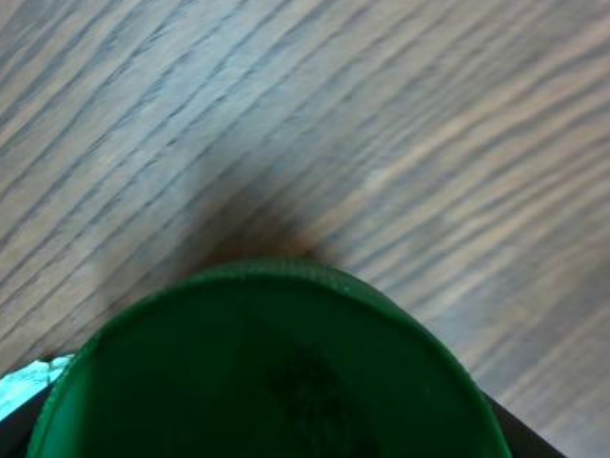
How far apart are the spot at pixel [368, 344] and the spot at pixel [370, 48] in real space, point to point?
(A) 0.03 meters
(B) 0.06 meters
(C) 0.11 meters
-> (C) 0.11 meters
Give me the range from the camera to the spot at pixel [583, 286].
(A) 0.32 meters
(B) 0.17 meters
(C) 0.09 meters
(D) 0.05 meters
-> (B) 0.17 meters
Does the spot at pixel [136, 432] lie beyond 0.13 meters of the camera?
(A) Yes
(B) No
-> (B) No
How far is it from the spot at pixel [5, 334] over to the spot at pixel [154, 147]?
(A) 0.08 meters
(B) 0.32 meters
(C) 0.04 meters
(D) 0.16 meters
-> (A) 0.08 meters
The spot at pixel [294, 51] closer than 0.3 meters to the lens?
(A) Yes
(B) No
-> (A) Yes
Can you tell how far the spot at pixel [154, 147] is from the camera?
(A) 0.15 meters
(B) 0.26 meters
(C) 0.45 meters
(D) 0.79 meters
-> (A) 0.15 meters
